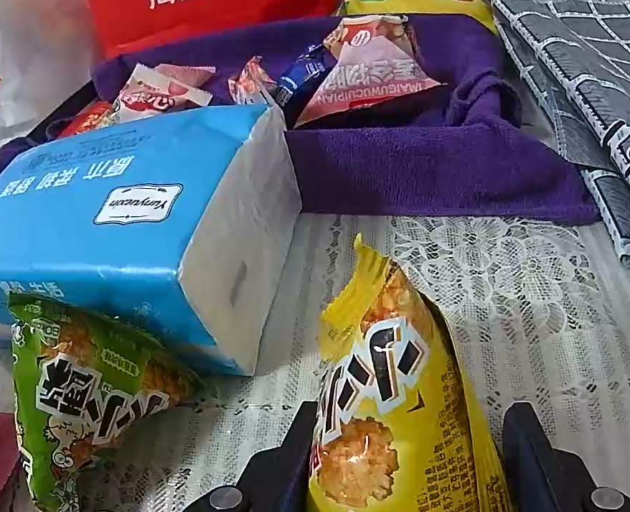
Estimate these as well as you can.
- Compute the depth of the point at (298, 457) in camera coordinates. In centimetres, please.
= 8.6
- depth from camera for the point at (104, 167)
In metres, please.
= 0.141
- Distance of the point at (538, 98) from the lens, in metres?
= 0.232
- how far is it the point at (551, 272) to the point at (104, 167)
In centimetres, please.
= 16.6
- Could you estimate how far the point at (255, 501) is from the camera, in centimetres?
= 7.4
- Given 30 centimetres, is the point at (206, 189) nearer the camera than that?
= Yes.
